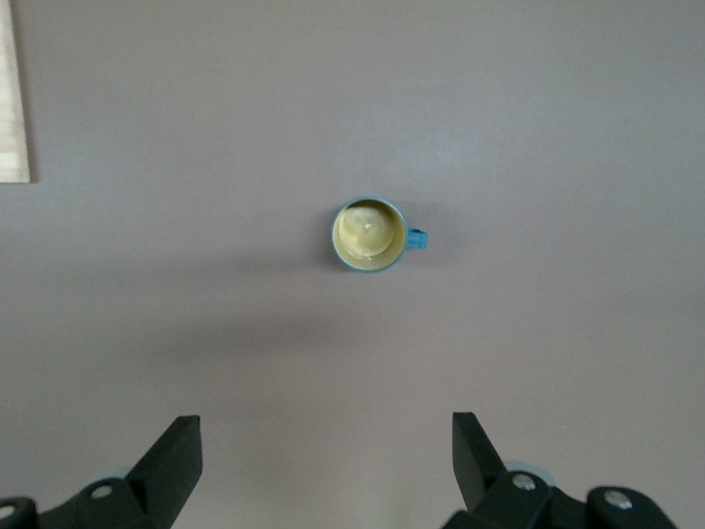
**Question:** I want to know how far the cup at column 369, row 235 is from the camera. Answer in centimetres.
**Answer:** 54.4 centimetres

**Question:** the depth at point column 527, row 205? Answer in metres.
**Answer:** 0.539 metres

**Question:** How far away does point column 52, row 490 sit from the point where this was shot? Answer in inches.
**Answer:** 23.5 inches

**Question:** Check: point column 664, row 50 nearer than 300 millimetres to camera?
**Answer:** no

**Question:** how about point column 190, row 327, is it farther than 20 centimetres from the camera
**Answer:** yes

